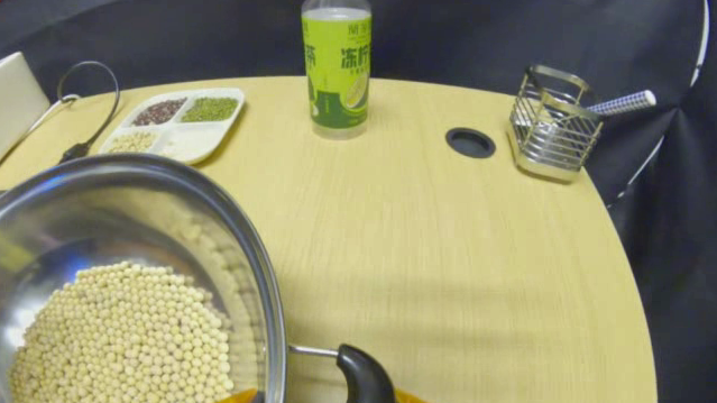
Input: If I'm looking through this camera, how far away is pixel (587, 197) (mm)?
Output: 353 millimetres
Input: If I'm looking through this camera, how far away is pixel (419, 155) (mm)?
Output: 377 millimetres
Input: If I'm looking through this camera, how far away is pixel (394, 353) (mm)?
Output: 219 millimetres
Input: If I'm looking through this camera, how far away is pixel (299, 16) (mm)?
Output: 520 millimetres
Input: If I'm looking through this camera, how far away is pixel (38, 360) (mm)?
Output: 155 millimetres
